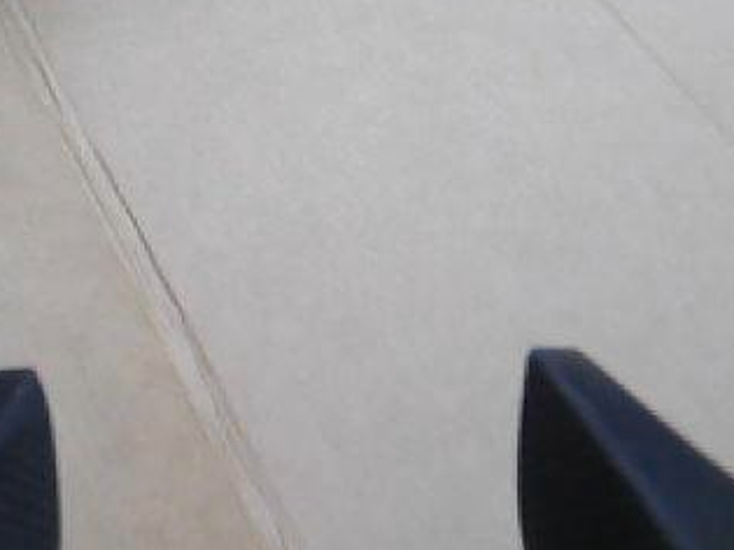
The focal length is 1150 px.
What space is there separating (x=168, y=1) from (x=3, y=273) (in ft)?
0.365

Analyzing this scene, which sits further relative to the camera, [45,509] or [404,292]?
[404,292]

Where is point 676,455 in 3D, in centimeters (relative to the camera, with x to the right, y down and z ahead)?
(2.5, 1.4, 9.8)

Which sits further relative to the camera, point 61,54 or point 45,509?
point 61,54

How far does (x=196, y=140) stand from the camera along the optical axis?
1.102 feet

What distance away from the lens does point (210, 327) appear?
0.307 meters

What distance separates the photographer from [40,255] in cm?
30.8

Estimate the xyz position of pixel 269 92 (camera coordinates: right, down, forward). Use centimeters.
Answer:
(-3.0, -5.6, 34.7)

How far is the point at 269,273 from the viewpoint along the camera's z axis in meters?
0.316

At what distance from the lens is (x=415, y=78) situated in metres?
0.355

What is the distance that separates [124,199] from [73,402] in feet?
0.209

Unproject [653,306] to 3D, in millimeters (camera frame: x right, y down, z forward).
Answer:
(77, 8, 323)

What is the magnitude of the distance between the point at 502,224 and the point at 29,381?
0.231m

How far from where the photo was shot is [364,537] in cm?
28.3

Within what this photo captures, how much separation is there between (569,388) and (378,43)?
0.870ft

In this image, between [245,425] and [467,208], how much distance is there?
9.1 centimetres

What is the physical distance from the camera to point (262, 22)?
36.1 cm

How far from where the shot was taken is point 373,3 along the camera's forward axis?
14.52 inches

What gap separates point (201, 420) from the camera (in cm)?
29.3

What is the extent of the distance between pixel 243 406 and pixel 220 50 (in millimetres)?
120
